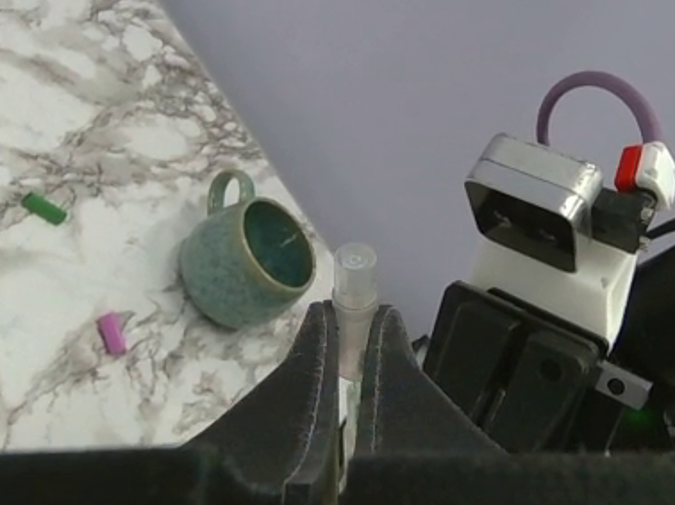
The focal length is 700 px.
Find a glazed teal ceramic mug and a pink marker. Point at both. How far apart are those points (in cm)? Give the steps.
Glazed teal ceramic mug: pixel (231, 268), depth ≈ 57.3 cm
Pink marker: pixel (108, 323), depth ≈ 52.5 cm
Difference across the image ≈ 9.1 cm
Depth difference = 57.3 - 52.5 = 4.8 cm
Straight-line distance = sqrt(difference across the image^2 + depth difference^2) = sqrt(9.1^2 + 4.8^2) = 10.3 cm
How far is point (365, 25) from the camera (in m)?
0.79
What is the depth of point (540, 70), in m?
0.75
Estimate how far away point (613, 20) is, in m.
0.71
